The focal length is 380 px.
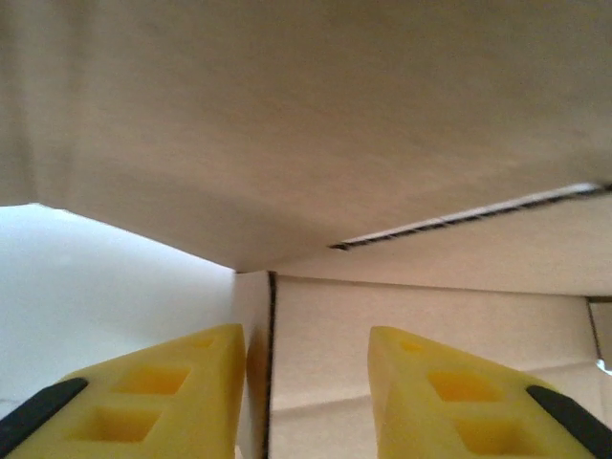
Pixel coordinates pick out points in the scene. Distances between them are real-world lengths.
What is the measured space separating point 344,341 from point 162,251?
0.252 feet

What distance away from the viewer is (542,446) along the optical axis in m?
0.051

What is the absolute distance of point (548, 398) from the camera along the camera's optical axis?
0.199 feet

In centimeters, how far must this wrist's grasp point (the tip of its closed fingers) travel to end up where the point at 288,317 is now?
4.0

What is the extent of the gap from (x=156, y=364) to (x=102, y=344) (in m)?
0.049

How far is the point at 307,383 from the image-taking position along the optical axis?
0.136 meters

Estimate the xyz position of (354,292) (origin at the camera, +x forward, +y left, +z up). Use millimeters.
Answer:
(153, -20, -26)

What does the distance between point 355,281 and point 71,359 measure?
0.101 meters

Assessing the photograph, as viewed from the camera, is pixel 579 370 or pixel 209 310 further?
pixel 579 370

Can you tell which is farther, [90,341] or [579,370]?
[579,370]

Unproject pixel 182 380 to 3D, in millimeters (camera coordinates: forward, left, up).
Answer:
(71, 23, -29)

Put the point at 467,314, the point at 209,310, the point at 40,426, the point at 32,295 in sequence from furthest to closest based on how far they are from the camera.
the point at 467,314, the point at 209,310, the point at 32,295, the point at 40,426

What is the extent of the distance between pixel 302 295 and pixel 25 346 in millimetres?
85

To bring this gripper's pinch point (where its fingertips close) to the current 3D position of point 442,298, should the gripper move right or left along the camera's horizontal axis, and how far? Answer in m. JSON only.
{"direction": "right", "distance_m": 0.066}

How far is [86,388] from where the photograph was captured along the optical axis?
2.46 inches

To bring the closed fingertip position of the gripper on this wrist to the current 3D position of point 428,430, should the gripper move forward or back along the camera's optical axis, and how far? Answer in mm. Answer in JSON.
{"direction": "back", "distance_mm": 41}

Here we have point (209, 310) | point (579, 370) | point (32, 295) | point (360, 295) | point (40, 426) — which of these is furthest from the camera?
point (579, 370)

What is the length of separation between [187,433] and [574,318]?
0.282 m

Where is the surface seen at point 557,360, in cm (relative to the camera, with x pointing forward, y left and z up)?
(23.4, -16.0, -8.4)

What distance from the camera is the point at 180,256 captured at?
0.407 feet

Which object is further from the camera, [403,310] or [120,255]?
[403,310]

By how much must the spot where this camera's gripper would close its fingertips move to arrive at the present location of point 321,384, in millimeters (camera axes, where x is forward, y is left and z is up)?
(44, -5, -29)

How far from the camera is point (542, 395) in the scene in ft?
0.202

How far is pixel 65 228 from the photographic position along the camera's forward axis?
108mm

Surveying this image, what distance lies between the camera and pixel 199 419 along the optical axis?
2.37 inches

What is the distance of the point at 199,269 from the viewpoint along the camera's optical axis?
127mm
